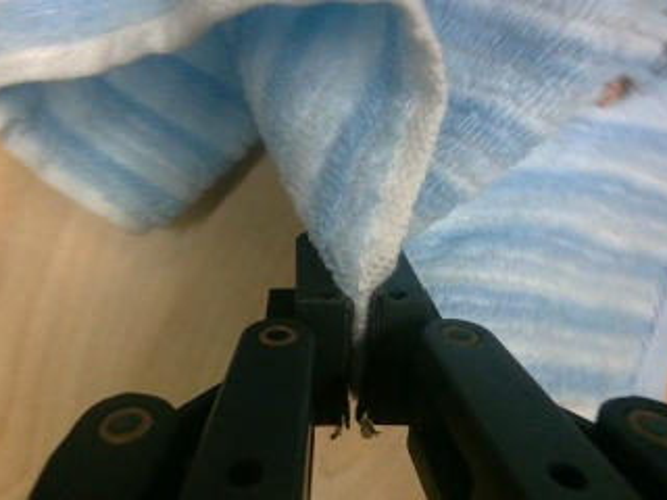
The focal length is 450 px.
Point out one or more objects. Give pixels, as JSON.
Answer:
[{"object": "towel", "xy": [349, 136]}]

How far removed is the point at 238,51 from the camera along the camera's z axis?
0.122m

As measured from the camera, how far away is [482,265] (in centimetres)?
15.0

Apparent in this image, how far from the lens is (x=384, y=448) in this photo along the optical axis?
0.159m

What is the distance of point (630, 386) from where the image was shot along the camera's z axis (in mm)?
156

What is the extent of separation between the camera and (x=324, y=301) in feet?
0.272

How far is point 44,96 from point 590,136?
167 mm

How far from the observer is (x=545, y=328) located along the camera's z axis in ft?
0.504

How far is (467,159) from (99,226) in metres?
0.121

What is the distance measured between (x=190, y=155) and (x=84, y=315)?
0.226 feet

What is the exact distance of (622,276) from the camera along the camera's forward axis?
0.505 feet

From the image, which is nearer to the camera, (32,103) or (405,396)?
(405,396)

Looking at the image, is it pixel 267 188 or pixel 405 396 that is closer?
pixel 405 396

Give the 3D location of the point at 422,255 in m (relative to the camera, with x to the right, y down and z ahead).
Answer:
(0.028, 0.002, 0.148)

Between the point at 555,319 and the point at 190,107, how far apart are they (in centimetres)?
13.6

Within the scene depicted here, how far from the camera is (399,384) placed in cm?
8.3

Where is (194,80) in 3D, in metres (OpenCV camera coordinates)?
(-0.043, -0.052, 0.136)

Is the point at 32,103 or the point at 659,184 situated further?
the point at 659,184
